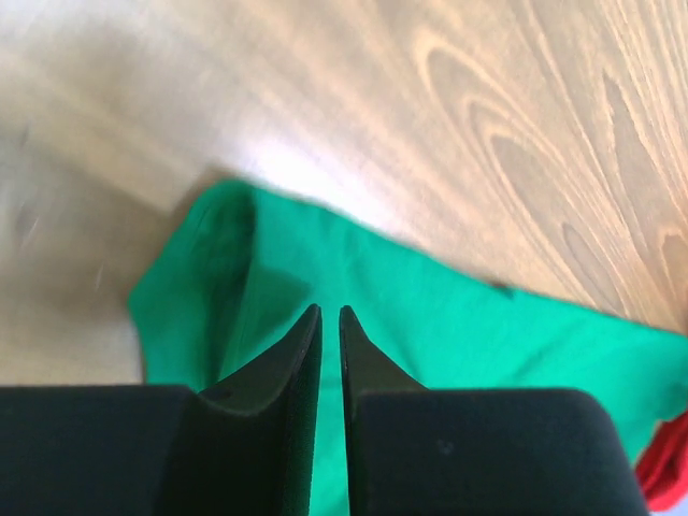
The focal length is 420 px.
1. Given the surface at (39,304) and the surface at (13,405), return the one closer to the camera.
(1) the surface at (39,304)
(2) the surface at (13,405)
(2)
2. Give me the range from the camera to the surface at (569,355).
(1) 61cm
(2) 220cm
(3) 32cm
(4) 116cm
(3)
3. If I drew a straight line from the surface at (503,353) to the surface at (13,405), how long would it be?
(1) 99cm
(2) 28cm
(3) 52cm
(2)
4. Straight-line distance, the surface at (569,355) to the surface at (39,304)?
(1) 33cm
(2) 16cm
(1)
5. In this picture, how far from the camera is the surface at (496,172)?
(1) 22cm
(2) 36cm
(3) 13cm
(1)
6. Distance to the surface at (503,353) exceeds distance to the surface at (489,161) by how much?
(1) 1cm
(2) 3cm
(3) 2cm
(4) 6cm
(4)
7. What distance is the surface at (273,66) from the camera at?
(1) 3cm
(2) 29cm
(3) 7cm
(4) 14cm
(4)
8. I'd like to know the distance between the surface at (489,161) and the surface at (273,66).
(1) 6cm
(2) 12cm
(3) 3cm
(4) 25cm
(2)
